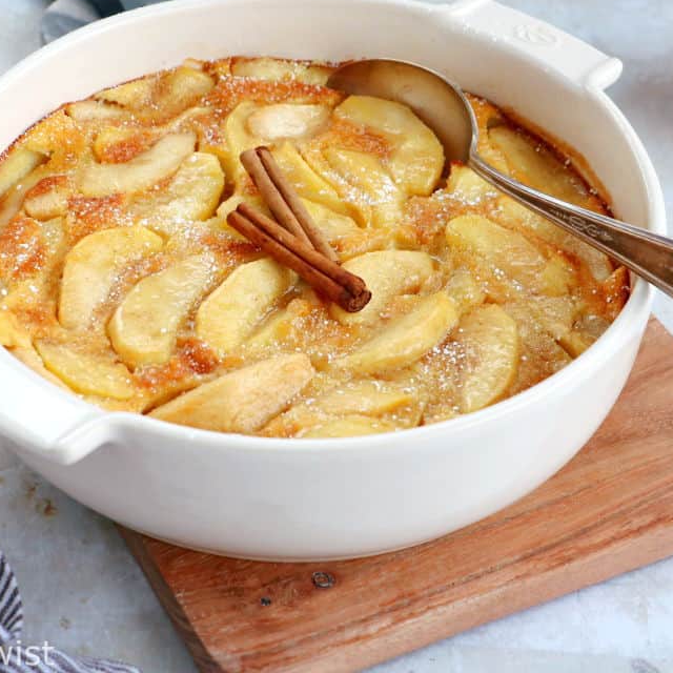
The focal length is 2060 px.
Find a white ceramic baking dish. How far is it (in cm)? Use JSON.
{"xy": [294, 470], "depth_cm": 65.4}
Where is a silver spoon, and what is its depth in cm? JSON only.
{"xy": [574, 219], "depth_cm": 74.3}
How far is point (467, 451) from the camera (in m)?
0.666
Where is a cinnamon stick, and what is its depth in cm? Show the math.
Pixel: (301, 258)
Edge pixels: (232, 210), (366, 304)
Size in the image = √((366 - 232)² + (304 - 210)²) = 164 px
True size ≈ 5.9 cm
Depth = focal length · true size / size in the image = 2060 · 5.9 / 164 = 74.1 cm
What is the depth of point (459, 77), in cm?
84.2
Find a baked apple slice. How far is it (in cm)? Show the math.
Pixel: (242, 395)
Edge pixels: (149, 414), (314, 370)
Size in the image = √((314 - 149)² + (414 - 370)²) = 171 px
True size ≈ 5.8 cm
Depth = focal length · true size / size in the image = 2060 · 5.8 / 171 = 69.9 cm
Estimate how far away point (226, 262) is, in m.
0.764
